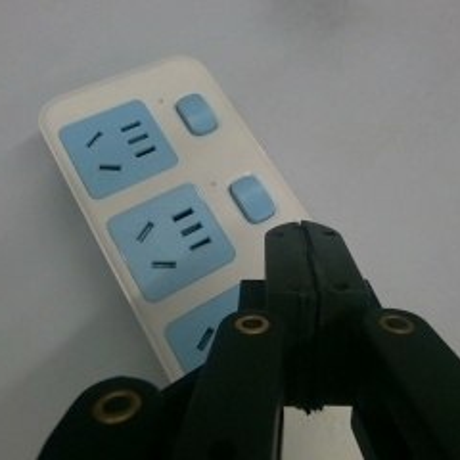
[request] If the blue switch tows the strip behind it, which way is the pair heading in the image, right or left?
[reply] right
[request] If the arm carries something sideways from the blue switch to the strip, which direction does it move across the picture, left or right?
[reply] left
